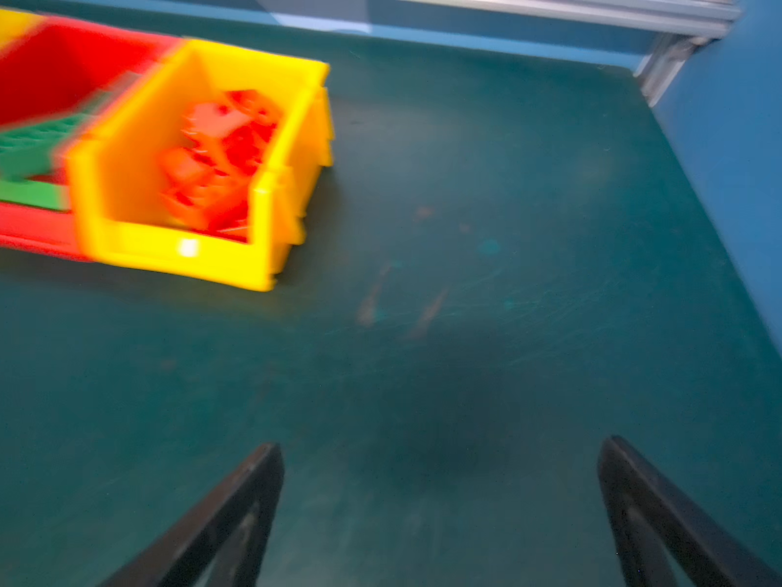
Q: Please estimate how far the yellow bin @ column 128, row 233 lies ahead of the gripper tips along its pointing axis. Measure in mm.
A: 148
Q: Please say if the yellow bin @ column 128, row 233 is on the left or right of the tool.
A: left
